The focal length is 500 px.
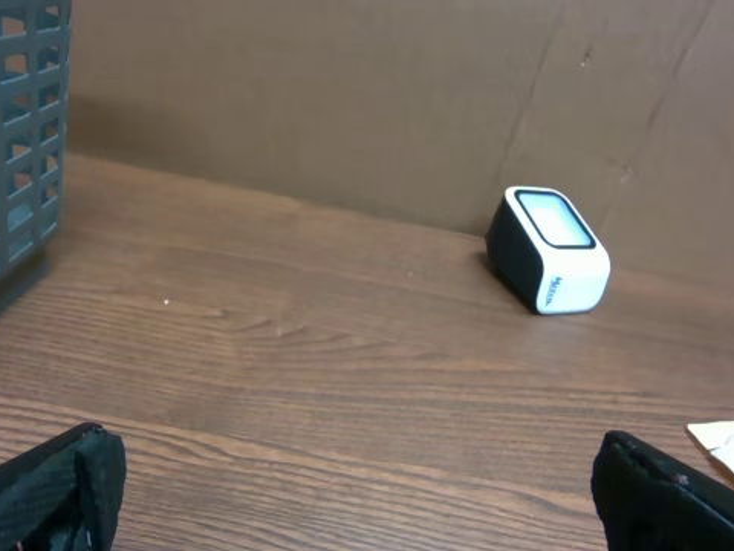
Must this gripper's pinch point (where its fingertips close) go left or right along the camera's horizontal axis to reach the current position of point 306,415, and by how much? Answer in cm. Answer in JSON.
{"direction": "left", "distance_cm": 3.6}

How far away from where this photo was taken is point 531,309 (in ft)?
1.659

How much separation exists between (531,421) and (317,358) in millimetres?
164

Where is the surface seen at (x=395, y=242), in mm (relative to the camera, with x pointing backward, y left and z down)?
(-572, -32, -38)

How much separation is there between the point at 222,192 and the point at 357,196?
164 millimetres

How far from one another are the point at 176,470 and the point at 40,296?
0.192m

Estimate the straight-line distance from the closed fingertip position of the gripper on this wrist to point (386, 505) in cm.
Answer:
20.7

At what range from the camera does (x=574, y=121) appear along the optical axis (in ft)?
1.868

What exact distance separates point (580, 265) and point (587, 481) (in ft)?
0.740

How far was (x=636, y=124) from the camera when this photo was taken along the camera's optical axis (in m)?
0.569

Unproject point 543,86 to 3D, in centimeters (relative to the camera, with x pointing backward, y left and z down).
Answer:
(-55.2, -19.4, -20.8)

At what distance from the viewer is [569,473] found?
12.99 inches

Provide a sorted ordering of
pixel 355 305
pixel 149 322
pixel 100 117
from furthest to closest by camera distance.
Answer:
pixel 100 117
pixel 355 305
pixel 149 322

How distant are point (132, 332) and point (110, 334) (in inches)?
0.55

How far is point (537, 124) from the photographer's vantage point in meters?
0.573

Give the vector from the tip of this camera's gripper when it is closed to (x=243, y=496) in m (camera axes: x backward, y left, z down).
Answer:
(-0.168, 0.062, 0.085)

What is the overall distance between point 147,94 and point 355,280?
343 millimetres

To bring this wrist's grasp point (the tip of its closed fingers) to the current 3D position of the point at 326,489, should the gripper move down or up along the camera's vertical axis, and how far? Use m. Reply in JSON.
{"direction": "down", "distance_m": 0.087}

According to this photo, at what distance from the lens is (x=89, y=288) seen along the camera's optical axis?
381 millimetres

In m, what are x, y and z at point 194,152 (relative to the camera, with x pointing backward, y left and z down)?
(-0.607, 0.213, -0.152)

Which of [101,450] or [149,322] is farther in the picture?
[149,322]

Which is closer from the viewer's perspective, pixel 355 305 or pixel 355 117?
pixel 355 305

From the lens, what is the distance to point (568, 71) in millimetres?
543

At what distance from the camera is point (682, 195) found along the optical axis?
23.98 inches

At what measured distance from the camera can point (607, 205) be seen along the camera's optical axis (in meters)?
0.619

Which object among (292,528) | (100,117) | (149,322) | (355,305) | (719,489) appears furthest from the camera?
(100,117)

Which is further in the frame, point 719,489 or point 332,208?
point 332,208
